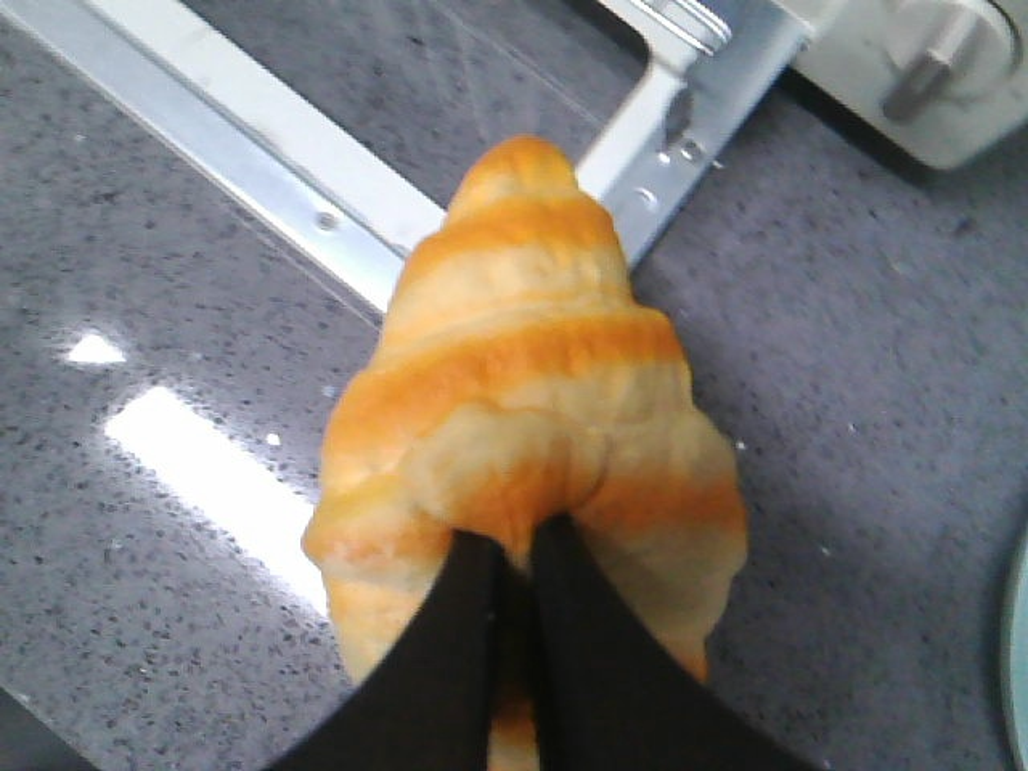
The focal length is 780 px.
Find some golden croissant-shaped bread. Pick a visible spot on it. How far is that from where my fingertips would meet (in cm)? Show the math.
Where the fingertips would meet: at (524, 582), depth ≈ 11.7 cm
Golden croissant-shaped bread: at (519, 397), depth ≈ 11.5 cm
Forward = object depth − fingertip depth = 11.5 − 11.7 = -0.2 cm
Right of the fingertips ≈ -0.1 cm
Down from the fingertips ≈ -2.8 cm
Straight-line distance = √(forward² + right² + down²) = √((-0.2)² + (-0.1)² + (-2.8)²) = 2.8 cm
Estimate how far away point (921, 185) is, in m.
0.30
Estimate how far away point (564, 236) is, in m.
0.13
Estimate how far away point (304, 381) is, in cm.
27.9
